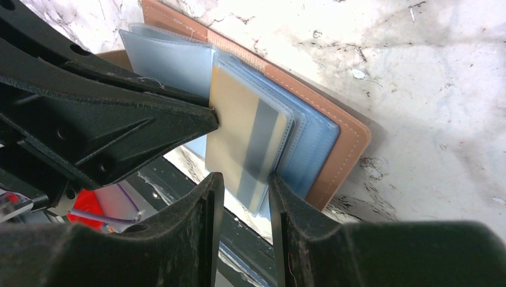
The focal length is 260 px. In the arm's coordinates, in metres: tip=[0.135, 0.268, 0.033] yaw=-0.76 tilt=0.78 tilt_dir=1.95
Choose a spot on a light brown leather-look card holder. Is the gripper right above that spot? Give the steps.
Light brown leather-look card holder: pixel (162, 17)
Where the gripper would land: (259, 168)
Offset right in the image ≈ -0.084 m
Offset up in the image ≈ 0.077 m
Image right, in the arm's axes = (cos(yaw), sin(yaw)) = (cos(-0.76), sin(-0.76)) = (0.725, -0.689)
Image up, in the arm's axes = (-sin(yaw), cos(yaw)) = (0.689, 0.725)
Move = offset right * image right + offset up * image up = -0.084 * (0.725, -0.689) + 0.077 * (0.689, 0.725) = (-0.008, 0.114) m
Target = tip + move = (0.135, 0.268) + (-0.008, 0.114) = (0.127, 0.382) m
Length of the move = sqrt((-0.008)^2 + 0.114^2) = 0.114 m
Lined up (within 0.02 m)? 0.114 >= 0.02, so no
